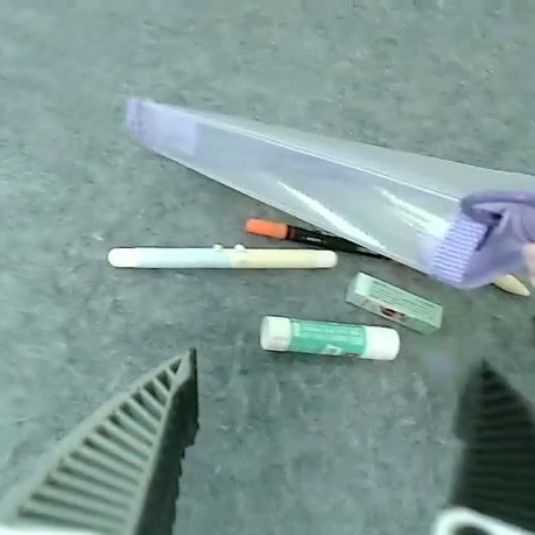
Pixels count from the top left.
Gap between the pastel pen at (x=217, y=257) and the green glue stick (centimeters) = 3
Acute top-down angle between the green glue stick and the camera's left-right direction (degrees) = 1
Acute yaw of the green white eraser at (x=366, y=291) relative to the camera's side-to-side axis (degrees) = 19
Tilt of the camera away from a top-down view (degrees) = 29
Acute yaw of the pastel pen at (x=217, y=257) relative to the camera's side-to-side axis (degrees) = 6
